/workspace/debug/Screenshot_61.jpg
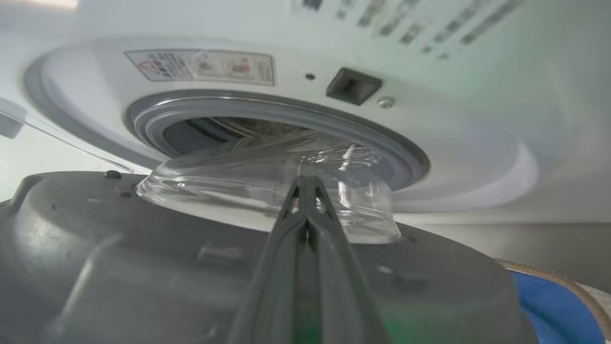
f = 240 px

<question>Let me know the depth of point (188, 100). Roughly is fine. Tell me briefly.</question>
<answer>Point (188, 100) has a depth from the camera of 163mm.</answer>
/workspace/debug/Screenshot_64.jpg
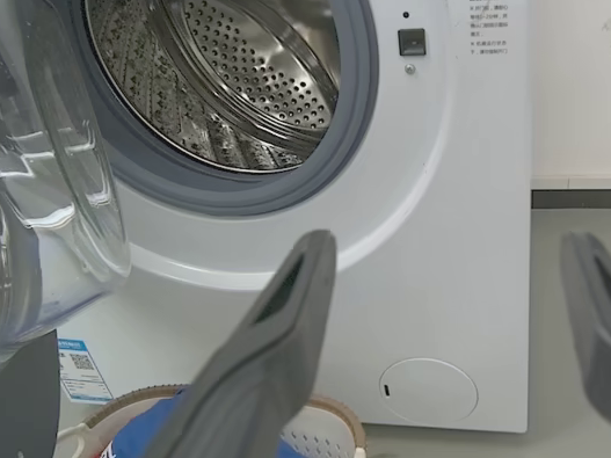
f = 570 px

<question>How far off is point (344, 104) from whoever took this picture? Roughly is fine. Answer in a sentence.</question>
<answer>From where the picture was taken, point (344, 104) is about 514mm away.</answer>
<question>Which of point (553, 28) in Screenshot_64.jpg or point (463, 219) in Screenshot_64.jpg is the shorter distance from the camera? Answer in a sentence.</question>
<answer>Of point (553, 28) in Screenshot_64.jpg and point (463, 219) in Screenshot_64.jpg, the shallower in depth is point (463, 219) in Screenshot_64.jpg.</answer>
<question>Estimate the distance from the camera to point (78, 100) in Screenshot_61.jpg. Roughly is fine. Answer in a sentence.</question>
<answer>The camera sees point (78, 100) in Screenshot_61.jpg at a depth of 180mm.</answer>
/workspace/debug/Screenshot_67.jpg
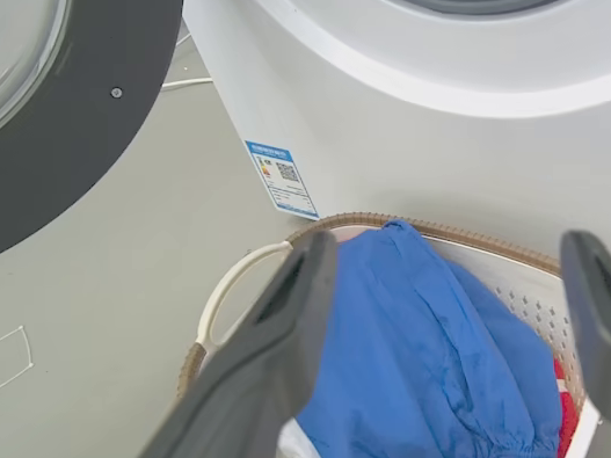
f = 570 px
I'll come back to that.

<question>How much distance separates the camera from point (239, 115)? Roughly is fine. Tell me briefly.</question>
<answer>Point (239, 115) is at a depth of 676mm.</answer>
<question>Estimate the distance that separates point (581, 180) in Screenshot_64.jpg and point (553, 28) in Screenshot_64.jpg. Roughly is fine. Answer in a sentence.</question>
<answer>From point (581, 180) in Screenshot_64.jpg to point (553, 28) in Screenshot_64.jpg it is 304mm.</answer>
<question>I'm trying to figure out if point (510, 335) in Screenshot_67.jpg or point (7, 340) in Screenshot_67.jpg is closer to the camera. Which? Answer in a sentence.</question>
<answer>The nearer to the camera, of point (510, 335) in Screenshot_67.jpg and point (7, 340) in Screenshot_67.jpg, is point (510, 335) in Screenshot_67.jpg.</answer>
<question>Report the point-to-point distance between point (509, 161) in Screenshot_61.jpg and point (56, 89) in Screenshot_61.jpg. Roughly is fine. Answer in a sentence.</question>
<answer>distance from point (509, 161) in Screenshot_61.jpg to point (56, 89) in Screenshot_61.jpg is roughly 346mm</answer>
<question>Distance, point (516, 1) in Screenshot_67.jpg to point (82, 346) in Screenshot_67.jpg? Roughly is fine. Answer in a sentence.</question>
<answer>Taking depth into account, point (516, 1) in Screenshot_67.jpg and point (82, 346) in Screenshot_67.jpg are 638mm apart.</answer>
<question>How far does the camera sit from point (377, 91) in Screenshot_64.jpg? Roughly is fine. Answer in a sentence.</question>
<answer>Seen from the camera, point (377, 91) in Screenshot_64.jpg lies at a depth of 501mm.</answer>
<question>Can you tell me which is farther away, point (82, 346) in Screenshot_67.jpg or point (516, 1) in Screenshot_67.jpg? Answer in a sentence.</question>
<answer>For point (82, 346) in Screenshot_67.jpg versus point (516, 1) in Screenshot_67.jpg, the deeper object is point (82, 346) in Screenshot_67.jpg.</answer>
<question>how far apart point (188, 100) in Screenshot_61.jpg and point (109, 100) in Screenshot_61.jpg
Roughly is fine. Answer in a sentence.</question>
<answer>The actual distance between point (188, 100) in Screenshot_61.jpg and point (109, 100) in Screenshot_61.jpg is close to 70mm.</answer>
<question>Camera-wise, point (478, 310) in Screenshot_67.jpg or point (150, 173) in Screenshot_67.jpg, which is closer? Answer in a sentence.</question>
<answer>From the camera's viewpoint, the closer of point (478, 310) in Screenshot_67.jpg and point (150, 173) in Screenshot_67.jpg is point (478, 310) in Screenshot_67.jpg.</answer>
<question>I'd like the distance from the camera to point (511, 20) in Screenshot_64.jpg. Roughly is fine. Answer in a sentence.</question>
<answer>The image puts point (511, 20) in Screenshot_64.jpg at a depth of 409mm.</answer>
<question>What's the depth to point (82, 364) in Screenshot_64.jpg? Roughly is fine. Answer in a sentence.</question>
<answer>Seen from the camera, point (82, 364) in Screenshot_64.jpg lies at a depth of 806mm.</answer>
